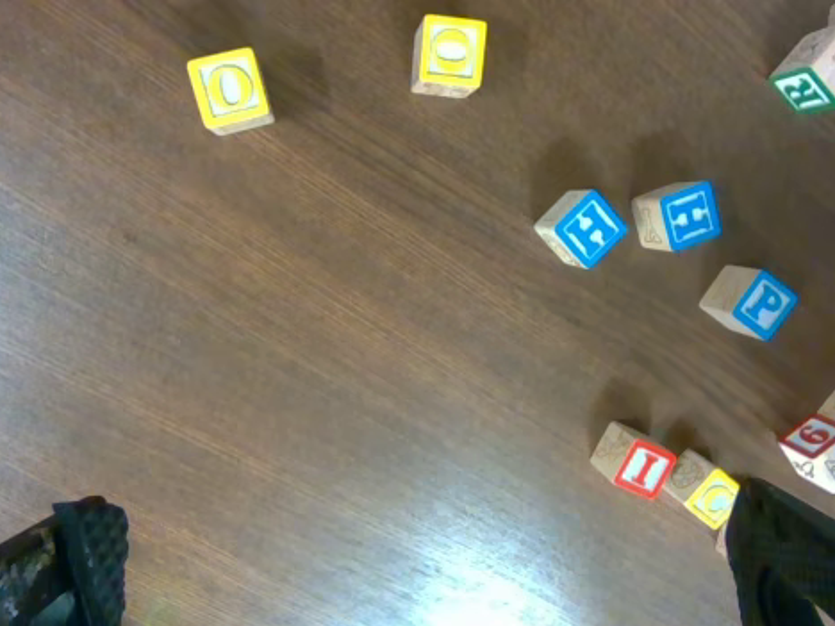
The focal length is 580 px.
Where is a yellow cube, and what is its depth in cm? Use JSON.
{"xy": [227, 86], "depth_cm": 26.2}
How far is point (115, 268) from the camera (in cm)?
30.0
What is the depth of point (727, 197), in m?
0.338
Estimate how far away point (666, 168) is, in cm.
33.0
